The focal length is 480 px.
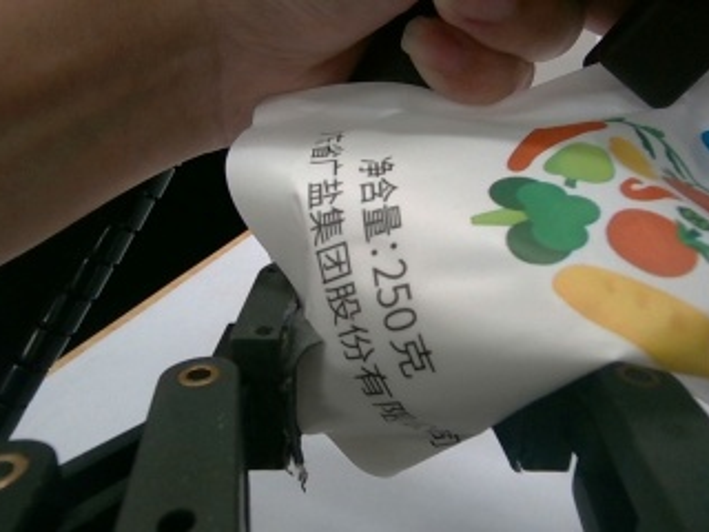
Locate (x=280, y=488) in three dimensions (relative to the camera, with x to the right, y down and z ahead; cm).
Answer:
(-3.6, 10.7, 23.0)

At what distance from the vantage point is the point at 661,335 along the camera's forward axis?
7.4cm

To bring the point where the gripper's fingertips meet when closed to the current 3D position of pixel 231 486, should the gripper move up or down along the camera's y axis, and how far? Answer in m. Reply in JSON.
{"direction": "down", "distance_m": 0.018}

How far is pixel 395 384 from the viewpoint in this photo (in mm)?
82

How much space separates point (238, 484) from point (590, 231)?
0.07 m

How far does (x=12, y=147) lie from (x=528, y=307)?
12.8 cm

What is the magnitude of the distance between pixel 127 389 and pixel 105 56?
10.32 inches

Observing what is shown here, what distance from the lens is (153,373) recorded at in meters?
0.33

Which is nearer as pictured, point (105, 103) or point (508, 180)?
point (508, 180)

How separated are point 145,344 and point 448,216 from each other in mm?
345

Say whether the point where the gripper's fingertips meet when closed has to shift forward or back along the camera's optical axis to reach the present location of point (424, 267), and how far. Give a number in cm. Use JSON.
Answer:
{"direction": "back", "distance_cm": 3.2}

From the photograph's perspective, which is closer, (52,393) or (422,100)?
(422,100)

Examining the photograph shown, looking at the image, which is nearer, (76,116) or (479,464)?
(76,116)

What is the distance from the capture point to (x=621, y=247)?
8.1 centimetres

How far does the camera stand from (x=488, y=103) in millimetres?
131

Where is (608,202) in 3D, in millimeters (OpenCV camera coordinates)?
(45, -11, 86)

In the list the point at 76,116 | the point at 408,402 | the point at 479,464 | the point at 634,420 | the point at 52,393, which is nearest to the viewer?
the point at 634,420

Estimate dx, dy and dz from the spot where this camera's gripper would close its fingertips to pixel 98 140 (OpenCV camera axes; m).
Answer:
(-0.078, -0.041, 0.019)

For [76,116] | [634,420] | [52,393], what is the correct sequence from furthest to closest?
1. [52,393]
2. [76,116]
3. [634,420]

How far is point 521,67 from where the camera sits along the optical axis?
0.13m

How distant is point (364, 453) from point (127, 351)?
0.33 meters

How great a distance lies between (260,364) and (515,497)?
0.559ft

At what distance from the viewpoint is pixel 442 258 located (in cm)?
8.0

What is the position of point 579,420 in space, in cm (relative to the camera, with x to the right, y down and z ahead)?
(3.4, 2.3, 7.3)

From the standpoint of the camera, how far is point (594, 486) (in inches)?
2.63

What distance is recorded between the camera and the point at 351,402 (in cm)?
8.5

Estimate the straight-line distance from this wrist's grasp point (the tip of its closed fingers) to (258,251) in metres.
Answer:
0.38
